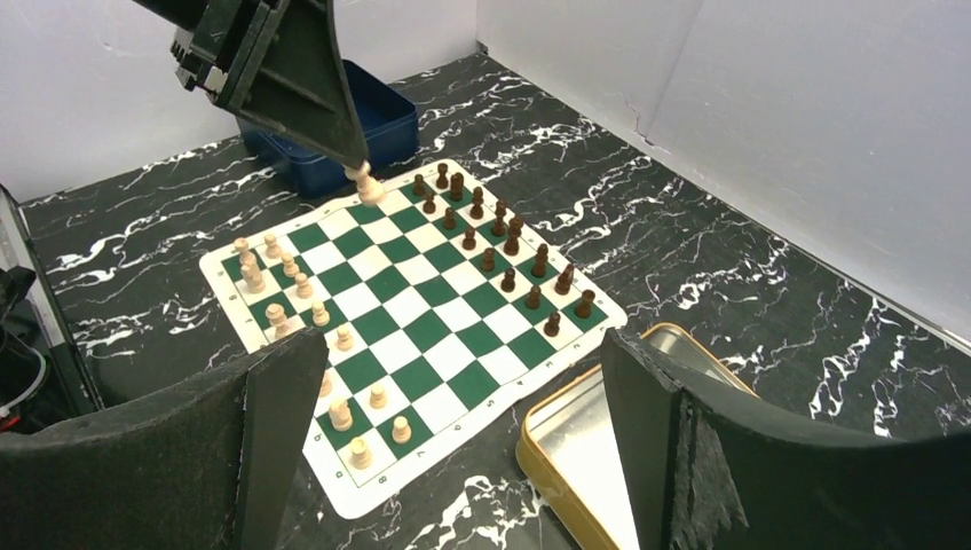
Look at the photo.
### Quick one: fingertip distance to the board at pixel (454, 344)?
about 339 millimetres

